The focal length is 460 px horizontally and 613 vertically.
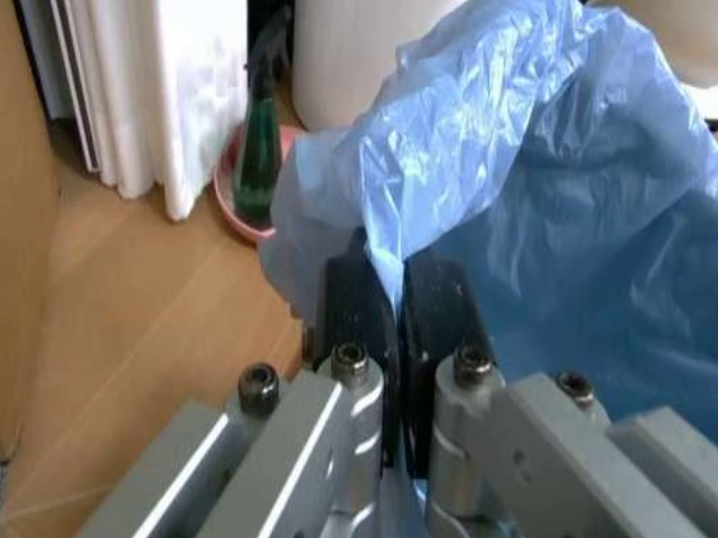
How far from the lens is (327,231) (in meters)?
0.115

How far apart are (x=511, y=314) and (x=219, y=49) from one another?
52.5cm

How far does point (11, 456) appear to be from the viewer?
1.452 feet

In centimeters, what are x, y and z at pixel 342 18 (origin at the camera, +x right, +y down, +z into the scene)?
(-2.6, -28.8, 68.0)

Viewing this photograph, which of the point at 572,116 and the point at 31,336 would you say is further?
the point at 31,336

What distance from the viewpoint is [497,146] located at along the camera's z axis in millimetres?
143

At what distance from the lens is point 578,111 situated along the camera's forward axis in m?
0.189

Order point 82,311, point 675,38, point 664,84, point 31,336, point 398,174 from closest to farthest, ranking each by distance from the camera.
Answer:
point 398,174
point 664,84
point 31,336
point 82,311
point 675,38

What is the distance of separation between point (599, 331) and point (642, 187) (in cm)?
6.4

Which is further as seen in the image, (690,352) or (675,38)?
(675,38)

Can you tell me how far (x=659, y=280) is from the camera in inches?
8.61

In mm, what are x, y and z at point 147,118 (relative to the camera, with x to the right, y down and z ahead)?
(-280, -150, 581)

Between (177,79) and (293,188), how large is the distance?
51.2 cm

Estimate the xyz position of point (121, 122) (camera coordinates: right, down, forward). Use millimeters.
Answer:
(-317, -146, 582)

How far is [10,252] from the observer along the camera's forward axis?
1.473ft

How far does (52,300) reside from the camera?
54.3 cm

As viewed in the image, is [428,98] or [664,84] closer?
[428,98]

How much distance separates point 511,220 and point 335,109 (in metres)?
0.579

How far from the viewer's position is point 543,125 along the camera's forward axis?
19.3 cm

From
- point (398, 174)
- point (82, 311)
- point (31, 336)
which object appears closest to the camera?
point (398, 174)

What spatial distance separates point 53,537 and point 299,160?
1.513 ft

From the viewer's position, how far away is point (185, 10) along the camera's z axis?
534 millimetres

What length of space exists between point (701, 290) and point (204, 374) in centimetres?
47.9
